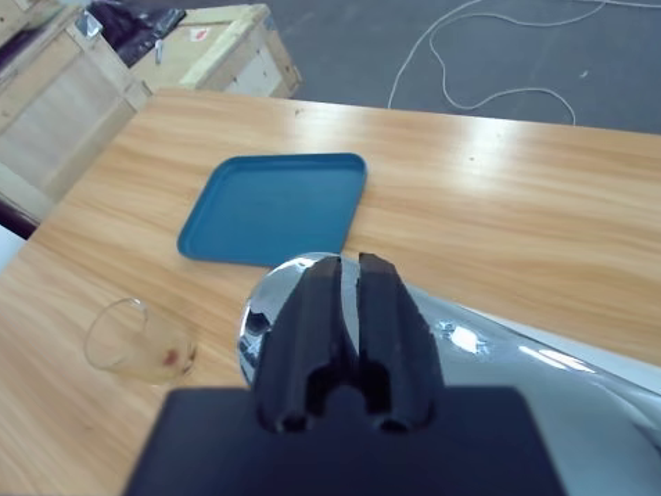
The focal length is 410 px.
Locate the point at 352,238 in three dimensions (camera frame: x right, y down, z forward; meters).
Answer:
(0.023, -0.009, 0.433)

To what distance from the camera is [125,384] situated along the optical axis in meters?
0.43

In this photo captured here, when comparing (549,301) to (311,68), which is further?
(311,68)

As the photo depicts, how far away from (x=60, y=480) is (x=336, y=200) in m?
0.41

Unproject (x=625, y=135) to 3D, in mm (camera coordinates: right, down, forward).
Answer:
(276, -106, 383)

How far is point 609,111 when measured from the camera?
1304 millimetres

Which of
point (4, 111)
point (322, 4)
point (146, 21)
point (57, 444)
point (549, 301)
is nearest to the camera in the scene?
point (549, 301)

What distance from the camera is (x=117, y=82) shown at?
2.760 ft

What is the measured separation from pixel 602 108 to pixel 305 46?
1.37 m

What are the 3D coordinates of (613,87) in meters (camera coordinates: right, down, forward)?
(0.915, -0.518, 1.344)

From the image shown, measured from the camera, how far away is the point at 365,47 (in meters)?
1.93

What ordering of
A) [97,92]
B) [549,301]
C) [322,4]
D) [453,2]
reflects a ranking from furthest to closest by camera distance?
[322,4]
[453,2]
[97,92]
[549,301]

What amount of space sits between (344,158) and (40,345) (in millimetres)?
437

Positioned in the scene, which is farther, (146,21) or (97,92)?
(146,21)

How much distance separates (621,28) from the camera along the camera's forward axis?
1.47 m

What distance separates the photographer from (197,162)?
0.60 meters

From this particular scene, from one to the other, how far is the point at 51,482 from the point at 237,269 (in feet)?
0.94

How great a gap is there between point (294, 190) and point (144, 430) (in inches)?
11.84

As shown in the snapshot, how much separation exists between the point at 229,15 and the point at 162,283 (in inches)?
42.31

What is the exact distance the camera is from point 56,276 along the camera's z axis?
0.57 meters

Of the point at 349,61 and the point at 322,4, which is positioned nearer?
the point at 349,61

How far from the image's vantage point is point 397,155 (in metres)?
0.47

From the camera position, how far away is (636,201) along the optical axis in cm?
34.6
